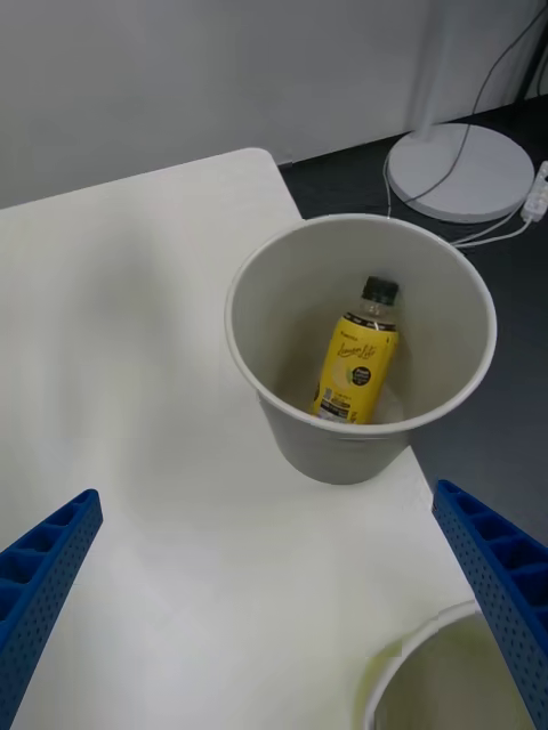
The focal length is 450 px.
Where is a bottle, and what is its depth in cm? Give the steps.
Position in the image: (356, 363)
Edge pixels: (330, 341), (390, 361)
Apparent size = √((390 - 330)² + (361 - 341)²) = 63 px
True size ≈ 6.0 cm
Depth = focal length · true size / apparent size = 450 · 6.0 / 63 = 42.9 cm
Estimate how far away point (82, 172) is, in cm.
164.2
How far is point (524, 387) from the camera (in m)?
1.340
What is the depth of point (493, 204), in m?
1.683
